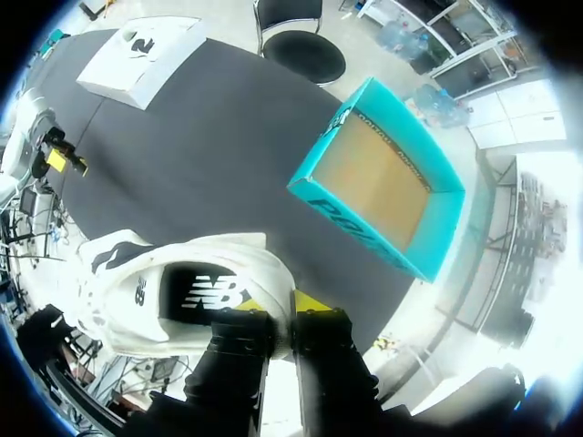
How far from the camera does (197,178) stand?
0.393 m

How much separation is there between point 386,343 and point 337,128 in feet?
6.975

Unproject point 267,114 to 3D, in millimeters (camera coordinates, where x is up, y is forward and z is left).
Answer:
(253, 406, 43)

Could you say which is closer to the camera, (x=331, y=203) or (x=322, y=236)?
(x=331, y=203)

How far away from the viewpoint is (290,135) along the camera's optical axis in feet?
1.374

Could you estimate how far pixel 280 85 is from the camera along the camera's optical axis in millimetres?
403

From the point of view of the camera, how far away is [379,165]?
45.6 centimetres

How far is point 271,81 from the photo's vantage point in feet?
1.308

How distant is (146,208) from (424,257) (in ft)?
2.373

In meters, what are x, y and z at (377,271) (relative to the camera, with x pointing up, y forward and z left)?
(-0.144, 0.488, -0.261)

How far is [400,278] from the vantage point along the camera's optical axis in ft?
1.664

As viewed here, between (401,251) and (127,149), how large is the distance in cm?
81.1

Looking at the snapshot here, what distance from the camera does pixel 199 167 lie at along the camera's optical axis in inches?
15.43

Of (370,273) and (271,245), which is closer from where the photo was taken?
(271,245)

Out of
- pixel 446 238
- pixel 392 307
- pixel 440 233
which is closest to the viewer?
pixel 446 238

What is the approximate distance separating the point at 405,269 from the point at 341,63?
86.3 cm

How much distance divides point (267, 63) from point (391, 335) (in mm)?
2261

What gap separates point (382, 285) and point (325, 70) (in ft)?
2.772

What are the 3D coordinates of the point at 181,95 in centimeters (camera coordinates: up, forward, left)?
(32.3, 36.3, 26.6)

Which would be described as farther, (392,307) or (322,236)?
(392,307)

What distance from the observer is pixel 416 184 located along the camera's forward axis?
482 millimetres

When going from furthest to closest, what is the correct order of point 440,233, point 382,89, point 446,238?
point 440,233, point 446,238, point 382,89

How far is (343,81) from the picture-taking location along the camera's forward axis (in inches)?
47.26
